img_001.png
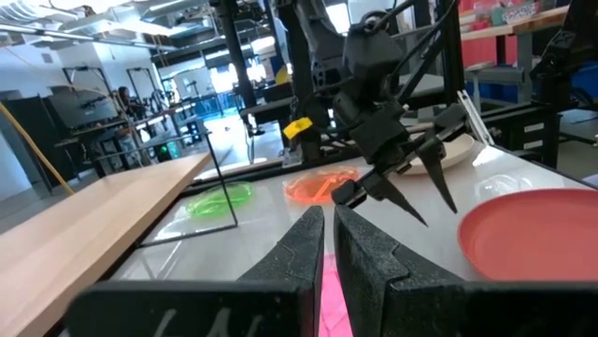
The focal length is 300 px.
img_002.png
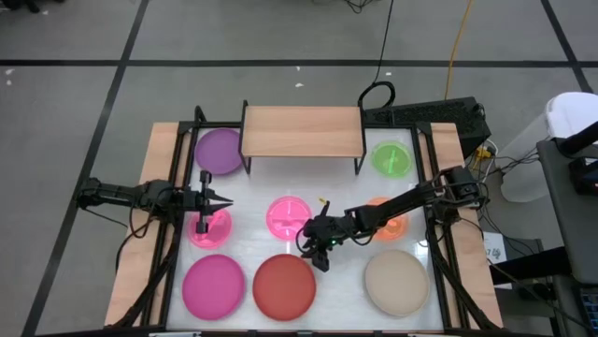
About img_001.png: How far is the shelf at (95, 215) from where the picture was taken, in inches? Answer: ~12.8 inches
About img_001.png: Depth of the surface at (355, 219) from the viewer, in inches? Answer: ~3.6 inches
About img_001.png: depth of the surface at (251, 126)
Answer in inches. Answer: ~45.6 inches
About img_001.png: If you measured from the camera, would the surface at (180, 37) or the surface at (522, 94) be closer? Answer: the surface at (522, 94)
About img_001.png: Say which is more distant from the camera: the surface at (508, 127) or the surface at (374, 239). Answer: the surface at (508, 127)
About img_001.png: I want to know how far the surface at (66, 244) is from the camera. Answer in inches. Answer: ~10.6 inches
